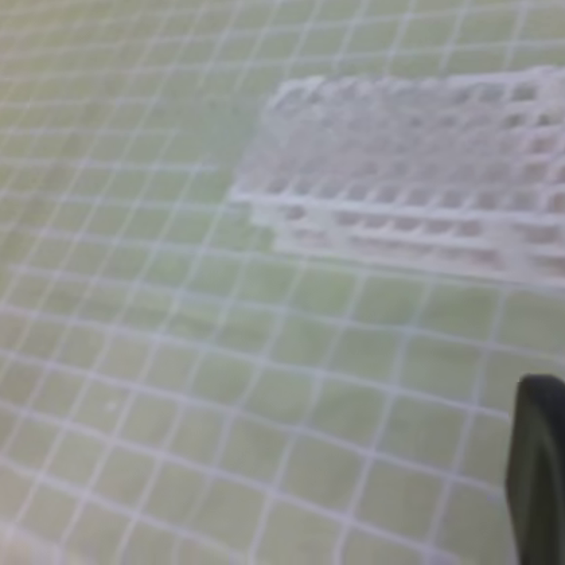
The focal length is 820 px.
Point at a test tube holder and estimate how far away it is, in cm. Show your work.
Location: (474, 175)
Edge pixels: (444, 272), (470, 74)
Apparent size = sqrt((470 - 444)^2 + (272 - 74)^2) = 200 px
Physical size: about 11.8 cm
Distance from the camera = focal length * physical size / apparent size = 820 * 11.8 / 200 = 48.4 cm
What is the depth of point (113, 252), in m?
0.657
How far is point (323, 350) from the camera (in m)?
0.507
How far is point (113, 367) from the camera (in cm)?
58.6
